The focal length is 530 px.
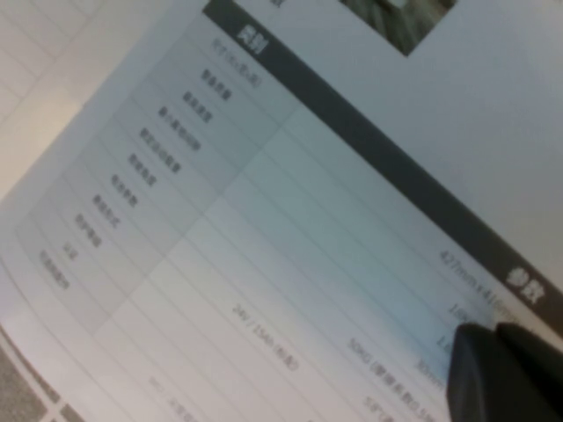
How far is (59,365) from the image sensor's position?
157mm

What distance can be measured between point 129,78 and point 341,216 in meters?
0.073

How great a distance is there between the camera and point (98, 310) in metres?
0.154

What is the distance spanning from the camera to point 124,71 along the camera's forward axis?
15.5 cm

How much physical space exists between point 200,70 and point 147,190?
0.120ft

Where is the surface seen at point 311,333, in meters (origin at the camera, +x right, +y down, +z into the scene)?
(0.008, 0.029, 0.138)

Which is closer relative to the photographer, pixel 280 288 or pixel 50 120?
pixel 280 288

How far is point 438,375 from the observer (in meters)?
0.128

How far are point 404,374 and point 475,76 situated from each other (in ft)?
0.247

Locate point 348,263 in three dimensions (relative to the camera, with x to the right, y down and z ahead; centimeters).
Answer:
(1.8, 1.0, 13.6)

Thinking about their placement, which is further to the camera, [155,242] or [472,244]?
[155,242]

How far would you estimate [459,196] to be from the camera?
130 mm

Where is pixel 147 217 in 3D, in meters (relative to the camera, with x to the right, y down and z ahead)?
(-0.037, -0.001, 0.151)

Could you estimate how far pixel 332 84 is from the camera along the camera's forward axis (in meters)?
0.140

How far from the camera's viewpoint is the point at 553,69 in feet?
0.424

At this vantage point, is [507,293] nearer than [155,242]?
Yes

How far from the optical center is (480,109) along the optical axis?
0.132 metres

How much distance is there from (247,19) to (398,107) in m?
0.048

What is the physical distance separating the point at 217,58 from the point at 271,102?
2.0 cm

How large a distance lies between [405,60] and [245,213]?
0.057 metres

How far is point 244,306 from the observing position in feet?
0.467
